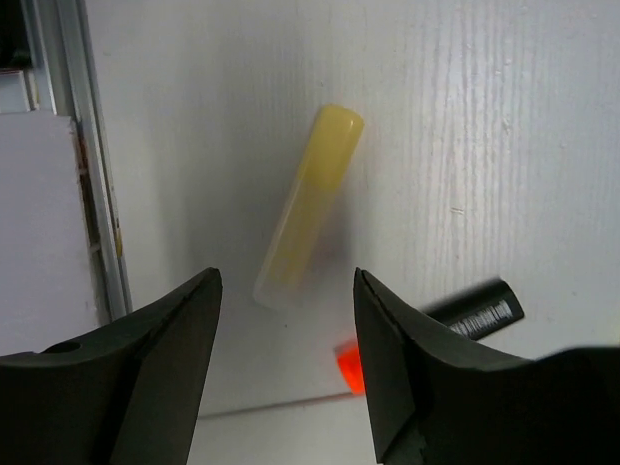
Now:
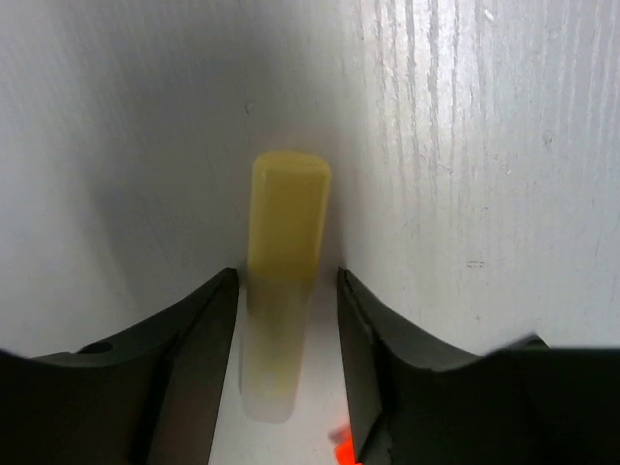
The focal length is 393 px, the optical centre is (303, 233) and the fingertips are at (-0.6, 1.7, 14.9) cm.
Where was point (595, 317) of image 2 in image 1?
[545, 269]
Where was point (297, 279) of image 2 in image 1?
[325, 193]
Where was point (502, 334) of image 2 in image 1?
[475, 274]
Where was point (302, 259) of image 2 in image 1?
[332, 181]
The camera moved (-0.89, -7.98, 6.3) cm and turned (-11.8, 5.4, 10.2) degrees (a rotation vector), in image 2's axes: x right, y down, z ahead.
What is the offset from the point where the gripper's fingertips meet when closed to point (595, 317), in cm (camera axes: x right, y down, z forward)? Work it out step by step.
Same point in image 1: (545, 269)
Lens distortion: small
With the camera's turn undone = (545, 269) rotated by (11.8, -5.4, -10.2) degrees = (495, 150)
Disparity in y = 150 − 317 = -167 px
Pixels from centre = 150 − 233 = -83 px
Depth = (focal length × move down − pixels from centre × move ahead) ÷ disparity = (393 × (-7.98) − (-83) × 6.3) ÷ (-167) = (-3136.14 − (-522.9)) ÷ (-167) = -2613.24 ÷ (-167) = 15.6 cm
Right of the camera = (x − centre x) × depth ÷ focal length = (595 − 303) × 15.6 ÷ 393 = 11.6 cm
Down from the camera = (y − centre y) × depth ÷ focal length = (317 − 233) × 15.6 ÷ 393 = 3.3 cm
Offset = (right, down, depth) − fingertips = (11.6, 3.3, 15.6) − (-0.6, 1.7, 14.9) = (12.2, 1.6, 0.7) cm
Between the fingers? no
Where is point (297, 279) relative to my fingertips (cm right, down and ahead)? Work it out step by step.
Same point in image 1: (325, 193)
Lens distortion: small
With the camera's turn undone = (325, 193) rotated by (11.8, -5.4, -10.2) degrees = (273, 109)
Disparity in y = 109 − 279 = -170 px
Pixels from centre = 109 − 233 = -124 px
Depth = (focal length × move down − pixels from centre × move ahead) ÷ disparity = (393 × (-7.98) − (-124) × 6.3) ÷ (-170) = (-3136.14 − (-781.2)) ÷ (-170) = -2354.94 ÷ (-170) = 13.9 cm
Right of the camera = (x − centre x) × depth ÷ focal length = (297 − 303) × 13.9 ÷ 393 = -0.2 cm
Down from the camera = (y − centre y) × depth ÷ focal length = (279 − 233) × 13.9 ÷ 393 = 1.6 cm
Offset = (right, down, depth) − fingertips = (-0.2, 1.6, 13.9) − (-0.6, 1.7, 14.9) = (0.4, -0.1, -1.0) cm
Between the fingers? yes
